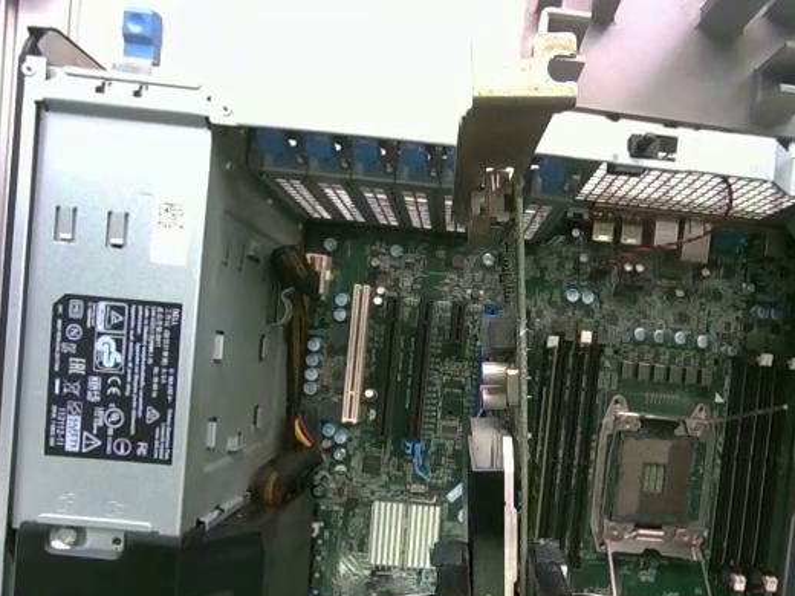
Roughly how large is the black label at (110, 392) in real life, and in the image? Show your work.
Physical size ≈ 6.3 cm
Edge pixels: (106, 458), (118, 298)
Size in the image = √((118 - 106)² + (458 - 298)²) = 160 px
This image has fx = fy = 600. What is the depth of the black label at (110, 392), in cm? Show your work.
Distance = focal length × physical size / size in the image = 600 × 6.3 / 160 = 23.6 cm
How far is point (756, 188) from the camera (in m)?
0.295
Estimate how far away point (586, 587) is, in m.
0.388
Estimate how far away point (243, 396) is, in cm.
30.3
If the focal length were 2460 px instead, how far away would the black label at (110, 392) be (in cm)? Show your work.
Distance = focal length × physical size / size in the image = 2460 × 6.3 / 160 = 96.9 cm
